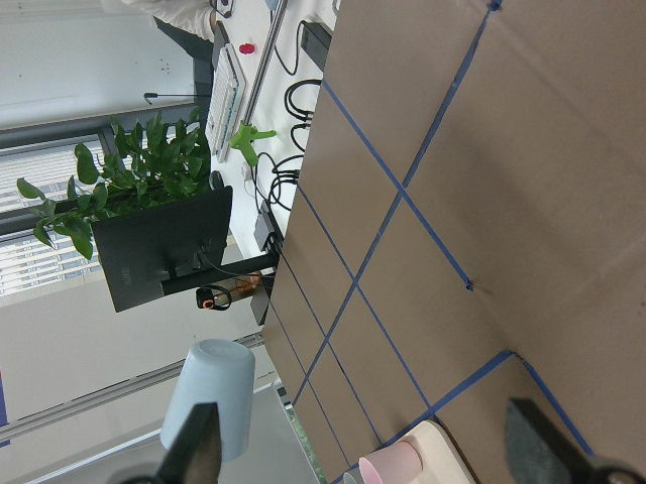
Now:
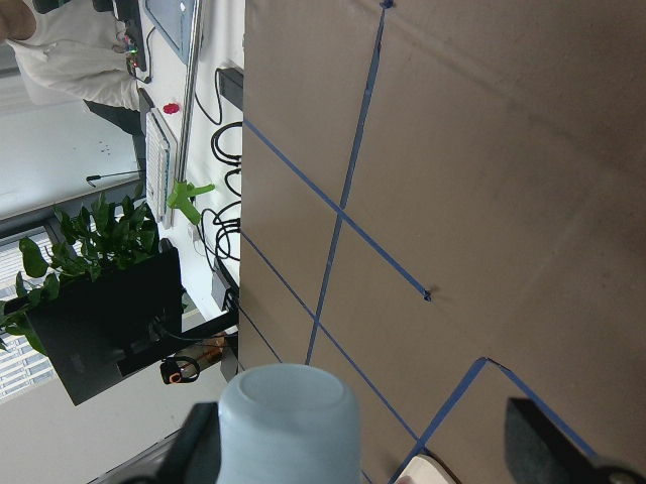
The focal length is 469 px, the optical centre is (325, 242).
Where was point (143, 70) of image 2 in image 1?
[225, 4]
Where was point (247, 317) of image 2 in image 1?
[287, 263]
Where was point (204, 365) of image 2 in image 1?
[236, 297]
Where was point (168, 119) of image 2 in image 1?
[241, 58]
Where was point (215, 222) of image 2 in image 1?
[274, 170]
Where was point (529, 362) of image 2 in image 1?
[552, 364]
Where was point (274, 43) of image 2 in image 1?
[369, 15]
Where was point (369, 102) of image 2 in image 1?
[454, 94]
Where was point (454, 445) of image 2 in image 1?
[463, 419]
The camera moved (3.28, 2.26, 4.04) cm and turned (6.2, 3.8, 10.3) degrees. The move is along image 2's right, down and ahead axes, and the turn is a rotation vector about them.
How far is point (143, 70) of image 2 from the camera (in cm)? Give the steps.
Match in image 1: (225, 4)
Lens distortion: small
With the camera's turn undone = (225, 4) rotated by (-6.2, -3.8, -10.3) degrees = (162, 84)
Shift in x = 162 − 143 = 19 px
Pixels from centre = 162 − 325 = -163 px
Depth = (focal length × move right − pixels from centre × move ahead) / shift = (469 × 3.28 − (-163) × 4.04) / 19 = (1538.32 − (-658.52)) / 19 = 2196.84 / 19 = 115.6 cm
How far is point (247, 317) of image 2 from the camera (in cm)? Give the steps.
Match in image 1: (287, 263)
Lens distortion: small
With the camera's turn undone = (287, 263) rotated by (-6.2, -3.8, -10.3) degrees = (264, 324)
Shift in x = 264 − 247 = 17 px
Pixels from centre = 264 − 325 = -61 px
Depth = (focal length × move right − pixels from centre × move ahead) / shift = (469 × 3.28 − (-61) × 4.04) / 17 = (1538.32 − (-246.44)) / 17 = 1784.76 / 17 = 105.0 cm
